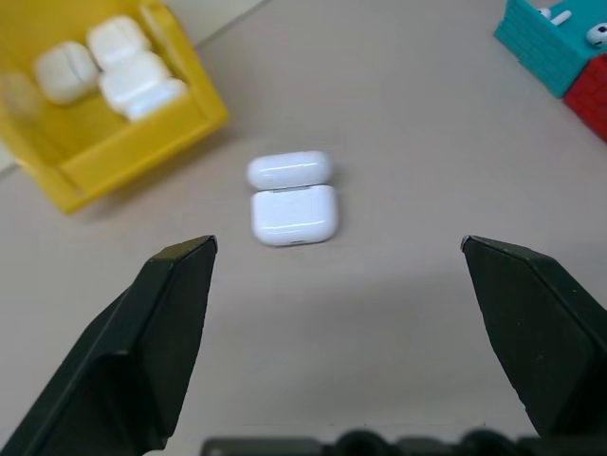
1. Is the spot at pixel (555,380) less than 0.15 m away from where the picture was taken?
Yep
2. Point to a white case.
(293,214)
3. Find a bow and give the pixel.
Can't see any bow
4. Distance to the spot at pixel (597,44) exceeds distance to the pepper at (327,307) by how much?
No pepper visible
